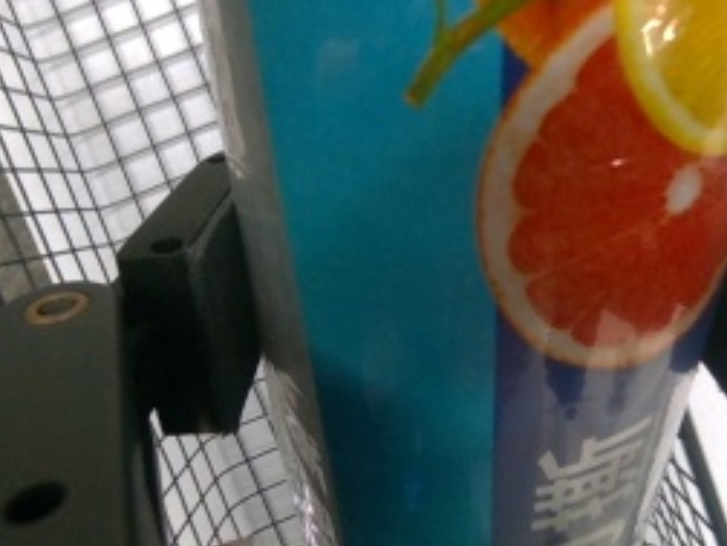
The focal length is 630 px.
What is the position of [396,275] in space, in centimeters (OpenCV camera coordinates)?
(0.4, 0.0, 6.6)

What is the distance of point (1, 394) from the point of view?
0.065m

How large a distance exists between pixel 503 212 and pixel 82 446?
44 millimetres

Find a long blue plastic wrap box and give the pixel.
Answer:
(500, 258)

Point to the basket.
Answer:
[38,73]

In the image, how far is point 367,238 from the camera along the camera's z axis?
6.4cm

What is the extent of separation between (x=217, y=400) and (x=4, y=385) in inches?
1.04

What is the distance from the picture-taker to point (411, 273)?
66mm

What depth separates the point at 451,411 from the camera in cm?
7.3

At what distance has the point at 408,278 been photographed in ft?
0.216

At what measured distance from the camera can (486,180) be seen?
0.059m

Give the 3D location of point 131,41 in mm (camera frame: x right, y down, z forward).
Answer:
(-100, -101, 280)

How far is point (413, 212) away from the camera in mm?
62

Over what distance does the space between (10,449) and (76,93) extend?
0.855ft

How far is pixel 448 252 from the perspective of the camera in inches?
2.51
